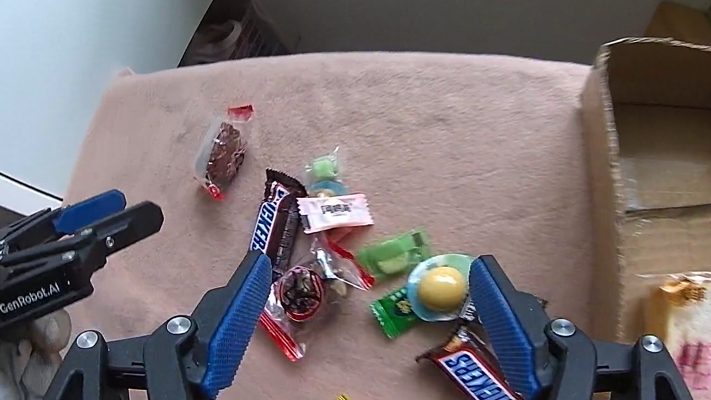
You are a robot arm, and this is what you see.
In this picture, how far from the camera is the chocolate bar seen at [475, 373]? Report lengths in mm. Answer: 153 mm
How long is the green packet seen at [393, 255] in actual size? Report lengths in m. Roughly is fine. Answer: 0.04 m
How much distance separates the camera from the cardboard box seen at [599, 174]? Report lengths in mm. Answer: 155 mm
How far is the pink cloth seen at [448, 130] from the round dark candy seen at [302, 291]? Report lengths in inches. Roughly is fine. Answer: 6 in
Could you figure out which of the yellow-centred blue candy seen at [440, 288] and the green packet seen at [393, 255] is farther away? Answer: the green packet
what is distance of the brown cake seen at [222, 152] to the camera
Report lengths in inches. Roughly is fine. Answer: 10 in
